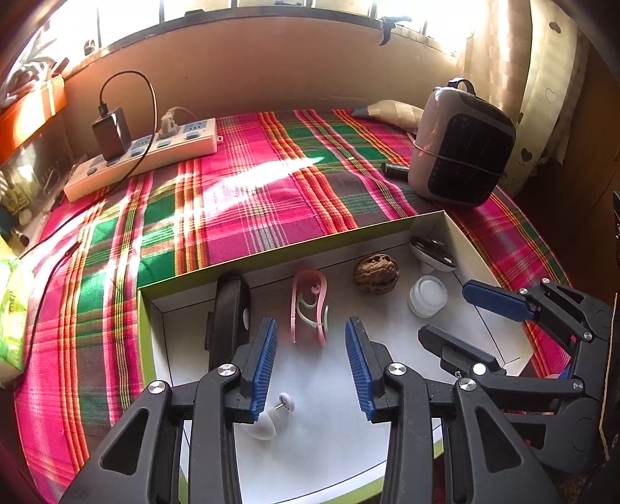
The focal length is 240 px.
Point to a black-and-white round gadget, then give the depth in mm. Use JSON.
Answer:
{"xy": [432, 252], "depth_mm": 169}

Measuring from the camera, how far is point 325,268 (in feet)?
0.580

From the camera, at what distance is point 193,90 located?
32.4cm

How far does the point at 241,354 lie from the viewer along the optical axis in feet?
0.290

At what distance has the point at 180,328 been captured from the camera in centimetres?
14.0

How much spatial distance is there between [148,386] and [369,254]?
17.0 cm

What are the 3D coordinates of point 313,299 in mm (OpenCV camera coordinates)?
(2, 23, 151)

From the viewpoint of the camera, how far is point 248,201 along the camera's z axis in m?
0.217

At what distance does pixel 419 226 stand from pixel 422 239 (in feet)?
0.036

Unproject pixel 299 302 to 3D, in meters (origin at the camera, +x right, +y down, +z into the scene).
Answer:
(-0.007, 0.025, 0.152)

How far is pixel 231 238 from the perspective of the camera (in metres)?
0.189

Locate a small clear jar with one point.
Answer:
(426, 297)

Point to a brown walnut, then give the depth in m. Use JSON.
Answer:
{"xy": [376, 274], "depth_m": 0.150}

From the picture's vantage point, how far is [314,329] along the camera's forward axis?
151 mm

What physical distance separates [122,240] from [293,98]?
0.411 meters

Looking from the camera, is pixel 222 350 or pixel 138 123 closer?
pixel 222 350

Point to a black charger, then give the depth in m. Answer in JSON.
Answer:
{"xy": [143, 155], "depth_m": 0.224}

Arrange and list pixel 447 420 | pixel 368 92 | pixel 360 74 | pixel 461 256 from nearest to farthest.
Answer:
1. pixel 447 420
2. pixel 461 256
3. pixel 360 74
4. pixel 368 92

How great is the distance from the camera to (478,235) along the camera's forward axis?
225mm

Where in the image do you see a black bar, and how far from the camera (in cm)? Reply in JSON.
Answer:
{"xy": [229, 314], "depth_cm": 12.4}

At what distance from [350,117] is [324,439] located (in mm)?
466

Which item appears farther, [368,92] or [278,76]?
[368,92]

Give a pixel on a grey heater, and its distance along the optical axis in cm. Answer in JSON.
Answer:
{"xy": [461, 144], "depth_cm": 17.5}
